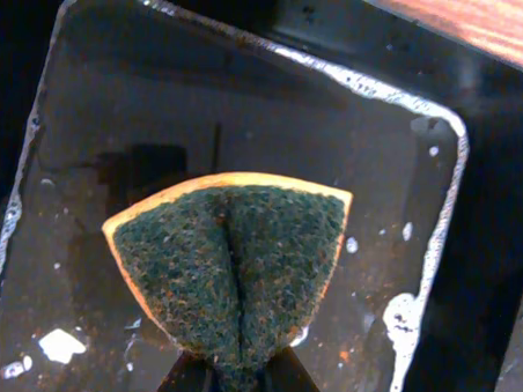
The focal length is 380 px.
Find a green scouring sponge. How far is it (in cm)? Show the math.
Position in the image: (226, 244)
Edges: (117, 263), (315, 311)
Span in the image = sqrt((315 - 117)^2 + (311 - 263)^2) = 204 px
Physical span: about 4.4 cm
Distance from the camera = focal length * physical span / span in the image = 380 * 4.4 / 204 = 8.2 cm
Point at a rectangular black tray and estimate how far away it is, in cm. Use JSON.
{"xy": [506, 104], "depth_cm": 13.9}
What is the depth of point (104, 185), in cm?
13.3
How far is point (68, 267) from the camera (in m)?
0.133
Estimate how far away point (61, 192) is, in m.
0.130
